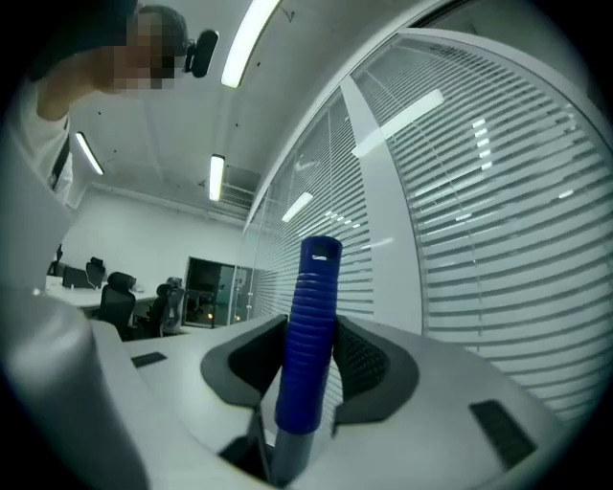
Point x=212, y=152 is how far from the camera, in m?

About 2.35m.

Point x=254, y=118 vs point x=279, y=206: is the first one farther from the camera?

Yes.

Which of the two, point x=433, y=210 or point x=215, y=236, is further from the camera?

Point x=215, y=236.

Work out which of point x=181, y=245 and point x=375, y=258 is closer to the camera.

Point x=375, y=258.

How far is point x=254, y=118 from point x=181, y=245, in m?

About 3.33m.

how far is it point x=212, y=152 to point x=279, y=206
(in m)

About 2.74m.

